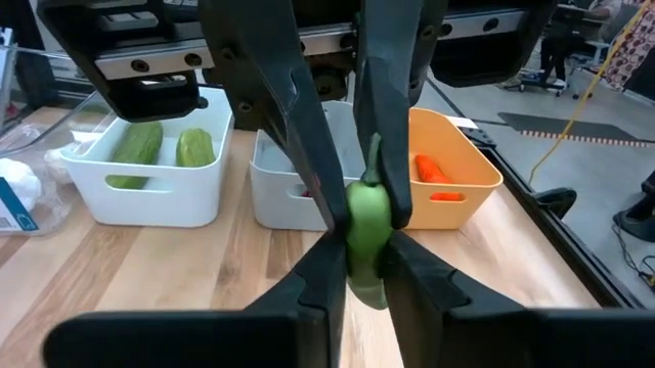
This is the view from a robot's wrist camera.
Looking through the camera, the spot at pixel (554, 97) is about 174.8 in away.
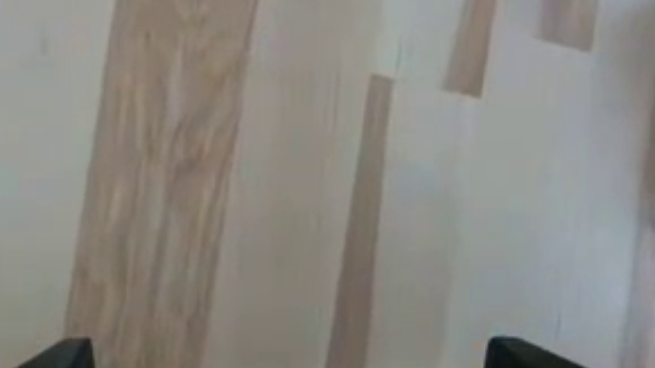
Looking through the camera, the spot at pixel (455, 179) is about 10.8 in away.
